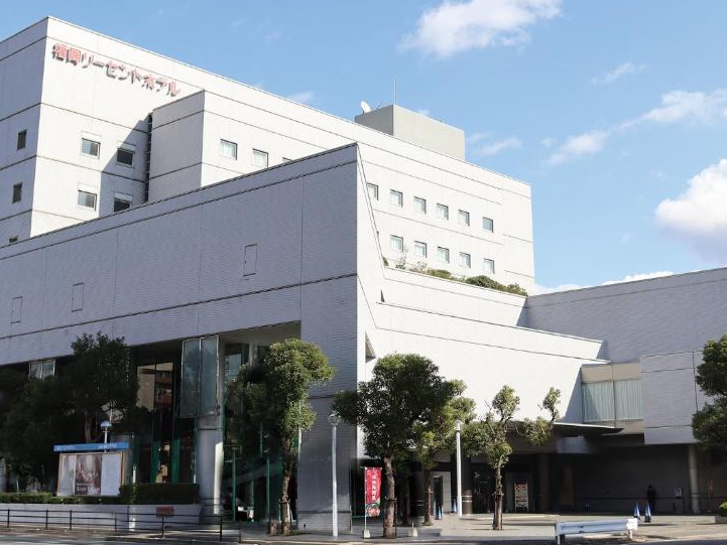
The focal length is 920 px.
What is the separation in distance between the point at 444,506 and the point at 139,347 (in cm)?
2004

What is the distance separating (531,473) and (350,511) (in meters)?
25.4

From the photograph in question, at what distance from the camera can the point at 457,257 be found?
7764cm

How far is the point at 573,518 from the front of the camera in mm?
48171

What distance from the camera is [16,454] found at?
48.2 metres

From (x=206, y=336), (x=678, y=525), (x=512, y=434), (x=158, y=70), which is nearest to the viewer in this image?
(x=678, y=525)

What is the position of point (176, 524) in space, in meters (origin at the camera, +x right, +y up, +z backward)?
(-8.43, -11.38, -41.14)

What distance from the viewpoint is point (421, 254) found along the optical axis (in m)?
74.4

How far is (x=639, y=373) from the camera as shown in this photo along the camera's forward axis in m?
60.3

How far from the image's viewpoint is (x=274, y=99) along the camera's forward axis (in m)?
69.3

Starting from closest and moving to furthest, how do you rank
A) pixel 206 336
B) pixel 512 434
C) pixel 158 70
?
pixel 206 336, pixel 512 434, pixel 158 70

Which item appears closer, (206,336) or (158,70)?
(206,336)

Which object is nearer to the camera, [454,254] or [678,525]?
[678,525]

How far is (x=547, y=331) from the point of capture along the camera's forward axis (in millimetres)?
64989

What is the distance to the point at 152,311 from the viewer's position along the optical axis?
4894 cm

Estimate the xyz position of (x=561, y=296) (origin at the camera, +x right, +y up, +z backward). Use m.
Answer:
(15.35, -1.88, -71.55)

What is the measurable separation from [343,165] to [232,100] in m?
26.6

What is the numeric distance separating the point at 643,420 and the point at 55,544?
127ft

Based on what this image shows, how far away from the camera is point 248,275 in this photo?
1745 inches

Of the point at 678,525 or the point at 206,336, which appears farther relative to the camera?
the point at 206,336

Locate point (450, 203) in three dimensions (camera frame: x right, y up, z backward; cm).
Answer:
(735, 582, -7789)

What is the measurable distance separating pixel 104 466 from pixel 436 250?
40.2 metres

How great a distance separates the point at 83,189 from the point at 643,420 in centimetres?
4060
